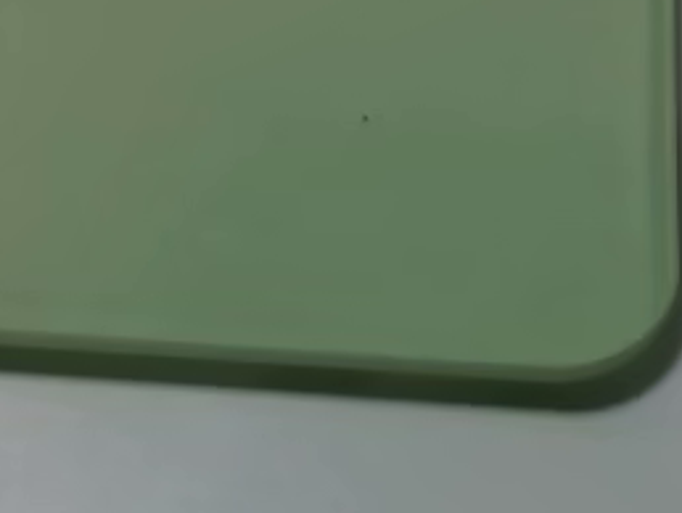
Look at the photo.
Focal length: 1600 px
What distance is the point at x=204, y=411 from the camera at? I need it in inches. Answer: 16.3 inches
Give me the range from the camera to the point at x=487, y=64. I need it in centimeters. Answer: 48.0 centimeters
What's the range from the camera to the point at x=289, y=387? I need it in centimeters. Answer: 41.7 centimeters
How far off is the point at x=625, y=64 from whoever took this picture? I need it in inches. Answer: 18.8 inches
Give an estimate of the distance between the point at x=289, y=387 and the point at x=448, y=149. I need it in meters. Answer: 0.089 meters
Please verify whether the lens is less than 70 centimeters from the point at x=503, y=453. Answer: yes
